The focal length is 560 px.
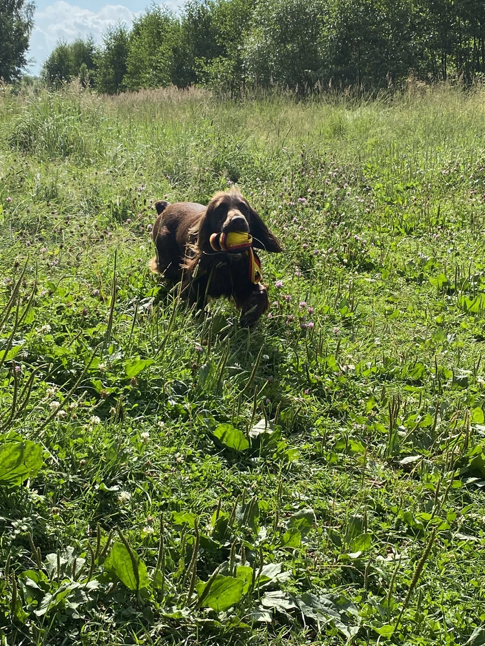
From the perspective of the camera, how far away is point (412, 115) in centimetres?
940

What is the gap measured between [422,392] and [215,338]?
1.23 meters

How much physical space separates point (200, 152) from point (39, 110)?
2245 mm

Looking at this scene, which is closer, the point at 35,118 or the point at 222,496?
the point at 222,496

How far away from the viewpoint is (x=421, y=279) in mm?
4766

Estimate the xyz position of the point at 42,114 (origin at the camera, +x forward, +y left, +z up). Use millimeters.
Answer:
(7102, 2542, 2657)

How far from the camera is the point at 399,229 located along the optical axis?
5.70 meters

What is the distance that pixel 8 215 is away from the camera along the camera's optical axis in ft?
15.3

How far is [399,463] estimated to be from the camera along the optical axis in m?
2.64

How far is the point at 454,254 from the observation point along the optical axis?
513cm

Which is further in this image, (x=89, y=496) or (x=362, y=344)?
(x=362, y=344)

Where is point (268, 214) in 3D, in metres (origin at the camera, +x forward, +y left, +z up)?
(5.47, -0.26, 1.07)

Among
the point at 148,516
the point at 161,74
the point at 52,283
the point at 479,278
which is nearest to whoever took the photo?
the point at 148,516

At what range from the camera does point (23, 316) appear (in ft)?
8.23

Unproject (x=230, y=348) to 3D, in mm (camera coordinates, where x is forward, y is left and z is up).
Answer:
(3221, 69, -147)

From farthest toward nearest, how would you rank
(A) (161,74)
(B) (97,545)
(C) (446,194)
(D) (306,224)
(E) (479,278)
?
(A) (161,74), (C) (446,194), (D) (306,224), (E) (479,278), (B) (97,545)

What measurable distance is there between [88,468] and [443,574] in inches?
54.5

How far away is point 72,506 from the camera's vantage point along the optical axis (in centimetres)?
201

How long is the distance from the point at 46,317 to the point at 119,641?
1857 millimetres

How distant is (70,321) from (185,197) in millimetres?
2977

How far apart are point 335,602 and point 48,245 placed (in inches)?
138

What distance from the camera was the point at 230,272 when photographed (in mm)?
3711
